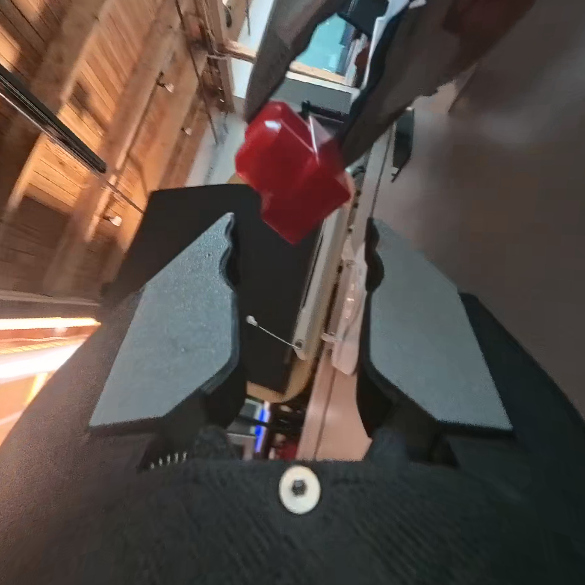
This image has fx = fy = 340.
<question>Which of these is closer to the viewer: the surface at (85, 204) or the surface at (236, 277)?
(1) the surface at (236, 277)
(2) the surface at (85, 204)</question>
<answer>(1) the surface at (236, 277)</answer>
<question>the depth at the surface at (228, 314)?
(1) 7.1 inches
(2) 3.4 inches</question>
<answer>(2) 3.4 inches</answer>
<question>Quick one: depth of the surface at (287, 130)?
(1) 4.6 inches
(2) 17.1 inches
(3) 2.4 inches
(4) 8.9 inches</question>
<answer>(1) 4.6 inches</answer>
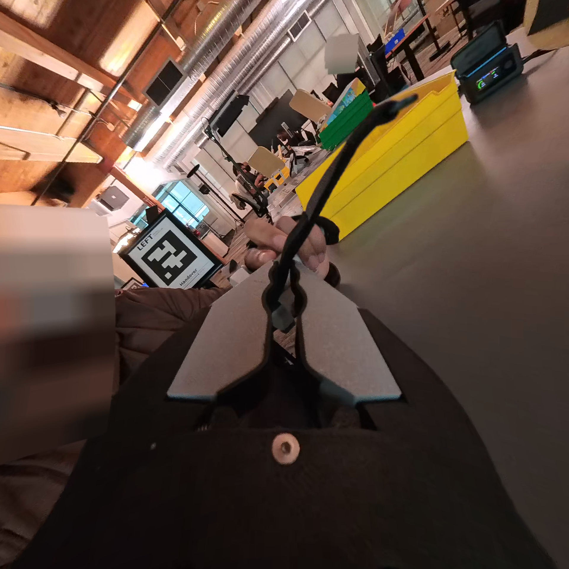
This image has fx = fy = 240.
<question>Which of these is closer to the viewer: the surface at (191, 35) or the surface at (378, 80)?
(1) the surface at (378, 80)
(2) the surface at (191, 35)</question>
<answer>(1) the surface at (378, 80)</answer>
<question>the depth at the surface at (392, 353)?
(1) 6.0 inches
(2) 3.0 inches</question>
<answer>(2) 3.0 inches</answer>
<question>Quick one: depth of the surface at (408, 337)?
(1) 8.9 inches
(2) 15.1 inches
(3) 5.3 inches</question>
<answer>(1) 8.9 inches</answer>
